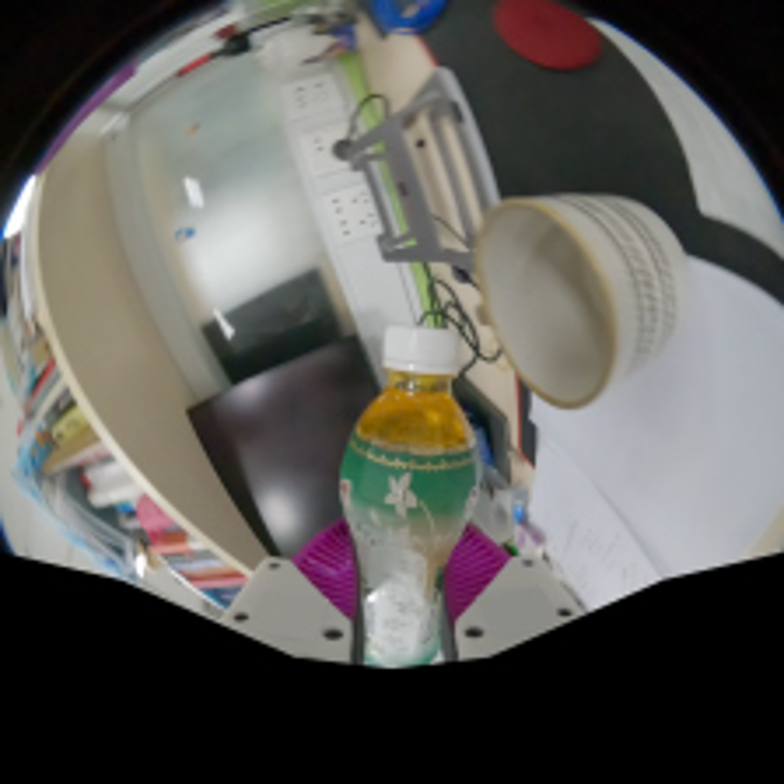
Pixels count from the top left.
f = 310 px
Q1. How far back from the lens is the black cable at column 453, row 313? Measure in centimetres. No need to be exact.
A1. 45 cm

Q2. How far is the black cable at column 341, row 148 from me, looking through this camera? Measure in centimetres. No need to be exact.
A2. 32 cm

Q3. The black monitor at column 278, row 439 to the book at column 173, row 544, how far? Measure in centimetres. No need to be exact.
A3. 34 cm

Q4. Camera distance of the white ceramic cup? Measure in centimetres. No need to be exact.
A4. 15 cm

